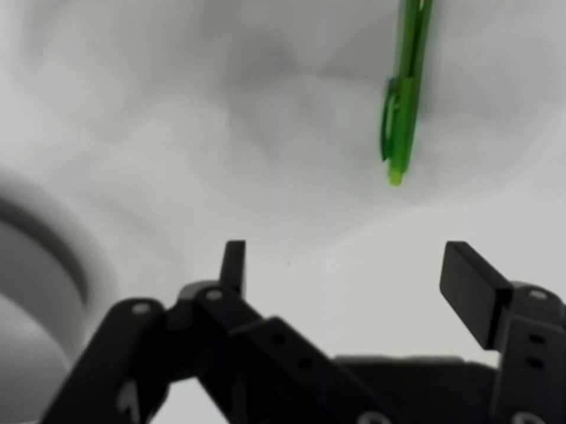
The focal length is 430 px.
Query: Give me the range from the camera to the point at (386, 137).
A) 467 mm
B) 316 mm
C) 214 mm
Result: C) 214 mm
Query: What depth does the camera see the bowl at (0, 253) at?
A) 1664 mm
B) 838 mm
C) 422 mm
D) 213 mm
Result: D) 213 mm
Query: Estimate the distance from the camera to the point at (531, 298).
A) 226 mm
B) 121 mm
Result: B) 121 mm
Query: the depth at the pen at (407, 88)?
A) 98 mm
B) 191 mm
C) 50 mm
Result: B) 191 mm
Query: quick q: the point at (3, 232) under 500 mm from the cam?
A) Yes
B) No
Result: A) Yes
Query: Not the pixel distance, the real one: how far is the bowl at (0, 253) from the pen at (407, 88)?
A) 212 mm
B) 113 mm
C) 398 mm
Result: A) 212 mm
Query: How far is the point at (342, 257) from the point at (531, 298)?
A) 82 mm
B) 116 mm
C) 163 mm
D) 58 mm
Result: C) 163 mm
